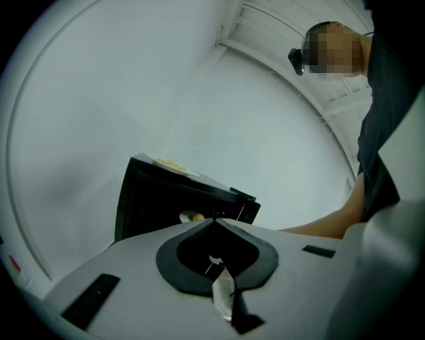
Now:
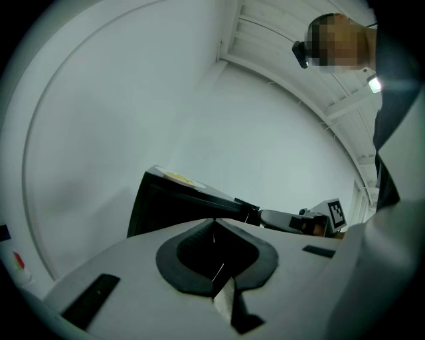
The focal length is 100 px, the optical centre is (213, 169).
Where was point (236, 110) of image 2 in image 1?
[234, 98]
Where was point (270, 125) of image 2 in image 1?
[268, 115]
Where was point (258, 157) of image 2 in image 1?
[254, 147]
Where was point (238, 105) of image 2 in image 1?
[236, 93]
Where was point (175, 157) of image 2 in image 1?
[169, 144]
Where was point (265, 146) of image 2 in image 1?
[262, 136]
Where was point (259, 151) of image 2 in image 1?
[256, 141]
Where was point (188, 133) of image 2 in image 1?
[182, 119]
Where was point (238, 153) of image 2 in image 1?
[234, 142]
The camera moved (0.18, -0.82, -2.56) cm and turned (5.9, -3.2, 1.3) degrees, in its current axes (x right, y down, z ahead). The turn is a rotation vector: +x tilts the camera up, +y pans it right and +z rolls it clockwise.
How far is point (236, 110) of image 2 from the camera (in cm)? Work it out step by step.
Match in image 1: (234, 98)
Lens distortion: too large to triangulate
Depth by eye: about 106.7 cm
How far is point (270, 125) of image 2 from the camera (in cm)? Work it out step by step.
Match in image 1: (268, 115)
Lens distortion: too large to triangulate
Depth by eye: about 108.8 cm
